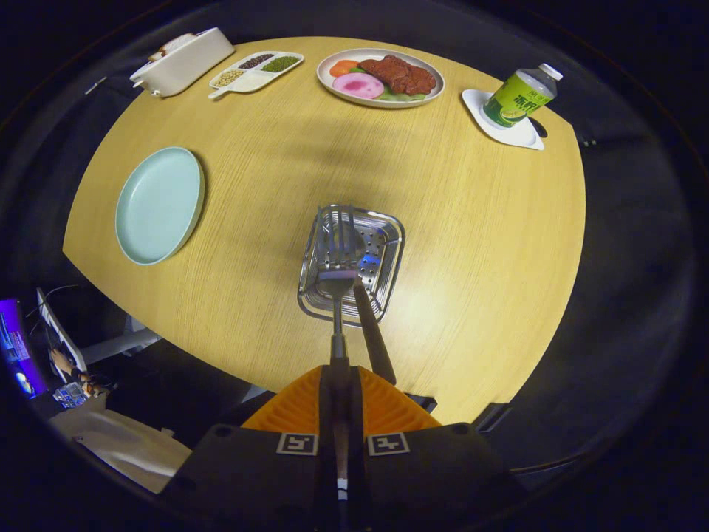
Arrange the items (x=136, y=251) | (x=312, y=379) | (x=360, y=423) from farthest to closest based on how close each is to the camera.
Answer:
1. (x=136, y=251)
2. (x=312, y=379)
3. (x=360, y=423)

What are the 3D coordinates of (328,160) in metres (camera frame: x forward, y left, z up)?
(0.285, 0.032, 0.156)

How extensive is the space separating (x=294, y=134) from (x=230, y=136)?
10.6cm

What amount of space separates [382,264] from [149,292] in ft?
1.207

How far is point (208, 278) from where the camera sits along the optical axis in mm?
287

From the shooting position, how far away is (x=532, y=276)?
28.3cm

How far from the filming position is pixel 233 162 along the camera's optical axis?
0.284 m

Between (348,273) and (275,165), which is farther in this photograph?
(275,165)

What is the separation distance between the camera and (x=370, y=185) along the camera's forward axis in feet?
0.933

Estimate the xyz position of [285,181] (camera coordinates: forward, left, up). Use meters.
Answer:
(0.285, 0.087, 0.126)

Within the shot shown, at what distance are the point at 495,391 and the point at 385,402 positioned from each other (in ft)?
1.091

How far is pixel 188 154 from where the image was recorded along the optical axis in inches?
9.95

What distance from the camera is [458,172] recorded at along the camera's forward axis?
28.3 centimetres

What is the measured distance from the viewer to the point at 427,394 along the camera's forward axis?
0.958ft

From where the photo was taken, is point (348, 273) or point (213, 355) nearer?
point (348, 273)

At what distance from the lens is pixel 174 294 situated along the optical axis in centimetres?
28.7

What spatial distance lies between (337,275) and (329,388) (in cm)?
7.5
